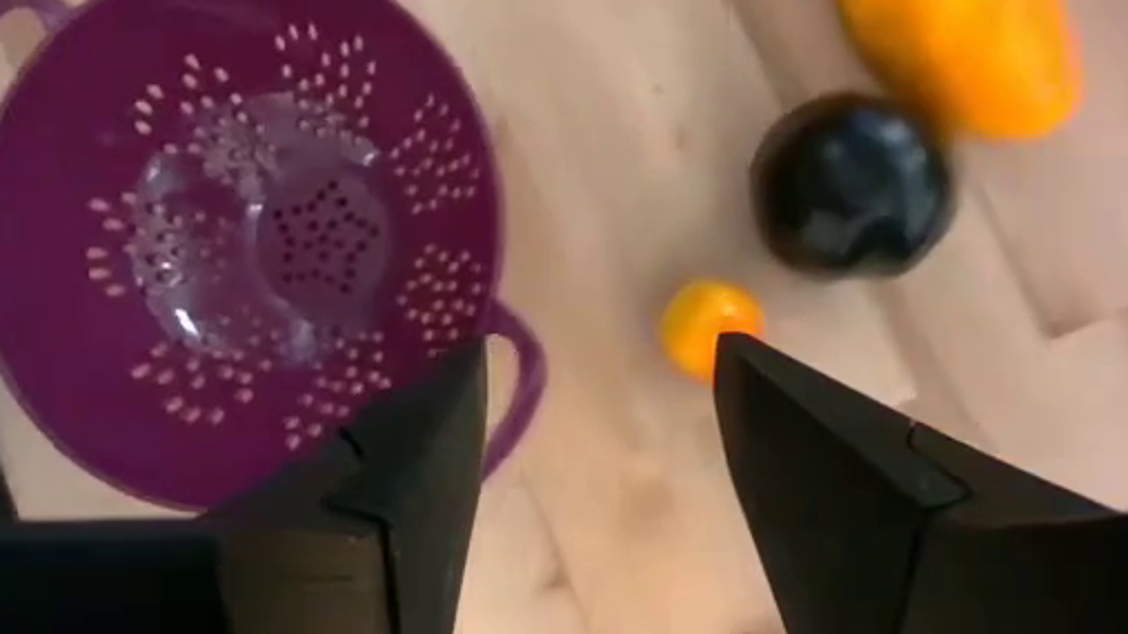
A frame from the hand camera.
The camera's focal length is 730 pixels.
(1) Measure the width of the dark ball from the image. I need it in millimetres. No need to be exact.
Solution: 54 millimetres
(2) Straight-line distance, the dark ball at (857, 187) to the purple bowl at (85, 276)? I need it in millimetres. No need to be exact.
Solution: 229 millimetres
